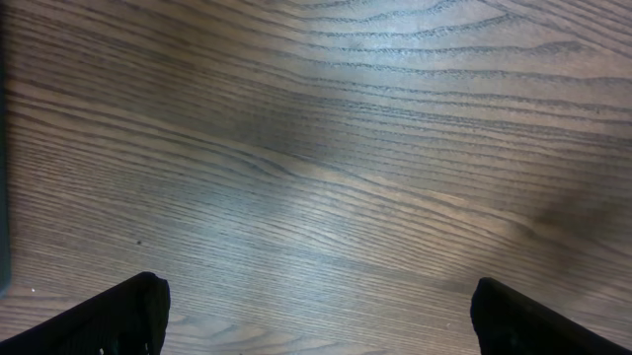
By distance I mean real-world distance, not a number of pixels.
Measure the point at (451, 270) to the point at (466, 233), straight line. Just about 3.7 centimetres.
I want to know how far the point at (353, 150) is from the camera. About 21.7 centimetres.
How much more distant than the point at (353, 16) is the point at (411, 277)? Around 8.1 centimetres, I think.
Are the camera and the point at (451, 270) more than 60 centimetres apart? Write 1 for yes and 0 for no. 0
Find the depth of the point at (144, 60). Depth: 18.7 centimetres.
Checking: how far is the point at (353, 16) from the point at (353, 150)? Close to 8.2 centimetres.
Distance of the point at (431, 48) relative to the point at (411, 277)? I get 17.7 centimetres.
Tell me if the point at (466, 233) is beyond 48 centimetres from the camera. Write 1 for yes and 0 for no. 0
